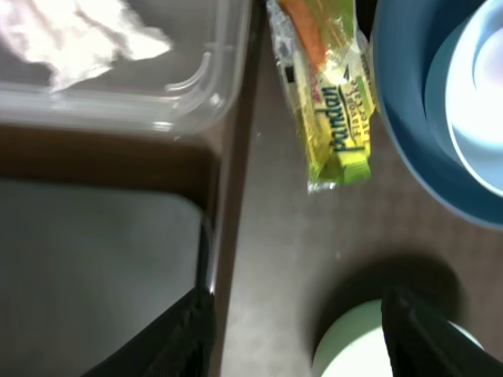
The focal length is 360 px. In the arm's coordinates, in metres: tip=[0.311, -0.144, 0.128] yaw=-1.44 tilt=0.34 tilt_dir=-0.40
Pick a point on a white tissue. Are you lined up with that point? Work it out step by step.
White tissue: pixel (64, 20)
Where the gripper would land: (257, 195)
Gap right in the image ≈ -0.093 m
Gap up in the image ≈ 0.094 m
Image right, in the arm's axes = (cos(yaw), sin(yaw)) = (cos(-1.44), sin(-1.44)) = (0.130, -0.991)
Image up, in the arm's axes = (-sin(yaw), cos(yaw)) = (0.991, 0.130)
Move = gap right * image right + gap up * image up = -0.093 * (0.130, -0.991) + 0.094 * (0.991, 0.130) = (0.081, 0.104) m
New position = tip + move = (0.311, -0.144) + (0.081, 0.104) = (0.392, -0.040) m
Length of the move = sqrt(0.081^2 + 0.104^2) = 0.132 m
Lined up (within 0.02 m)? 0.132 >= 0.02, so no
